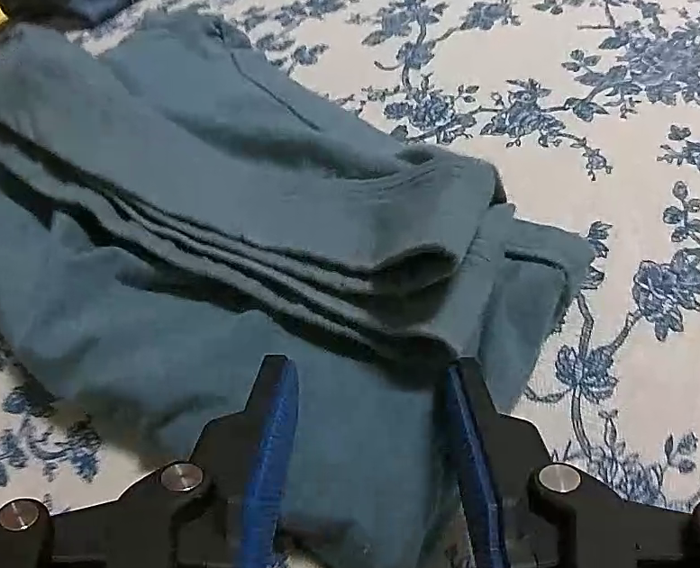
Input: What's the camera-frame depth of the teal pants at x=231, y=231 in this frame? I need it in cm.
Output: 15.6
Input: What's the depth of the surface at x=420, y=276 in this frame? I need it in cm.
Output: 14.0
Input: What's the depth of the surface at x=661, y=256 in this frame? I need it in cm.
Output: 16.3
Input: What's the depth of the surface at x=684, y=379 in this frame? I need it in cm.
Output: 13.8
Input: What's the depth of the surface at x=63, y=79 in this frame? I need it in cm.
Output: 17.5
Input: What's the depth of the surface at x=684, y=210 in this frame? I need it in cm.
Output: 17.3
